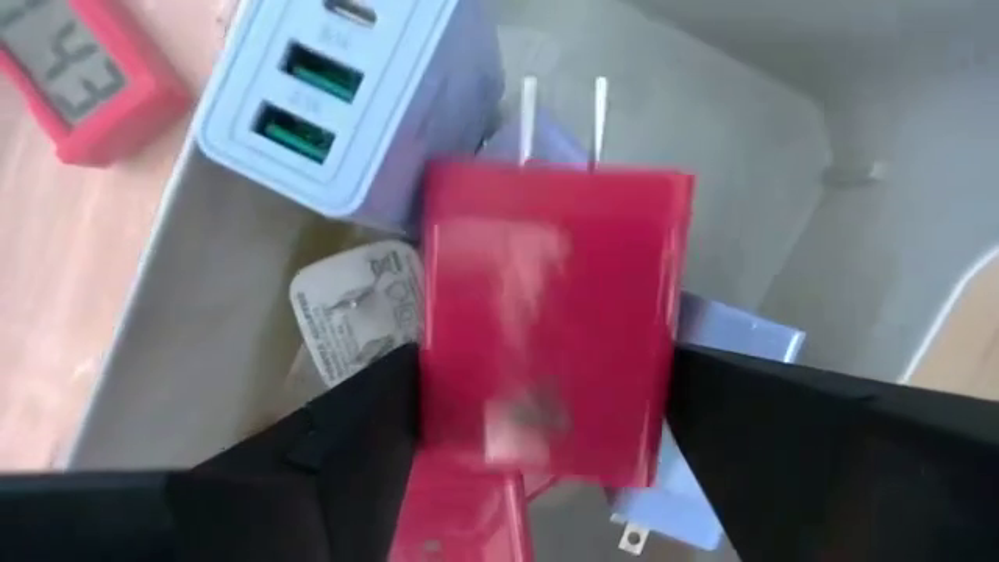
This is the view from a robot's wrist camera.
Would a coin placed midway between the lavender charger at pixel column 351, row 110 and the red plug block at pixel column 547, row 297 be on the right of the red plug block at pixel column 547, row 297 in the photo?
no

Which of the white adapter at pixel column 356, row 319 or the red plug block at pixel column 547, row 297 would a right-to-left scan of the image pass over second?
the white adapter

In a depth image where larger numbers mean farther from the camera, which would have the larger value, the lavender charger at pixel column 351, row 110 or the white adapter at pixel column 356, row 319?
the white adapter

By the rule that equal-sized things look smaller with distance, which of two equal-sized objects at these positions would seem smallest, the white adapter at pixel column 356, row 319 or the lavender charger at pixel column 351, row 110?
the white adapter

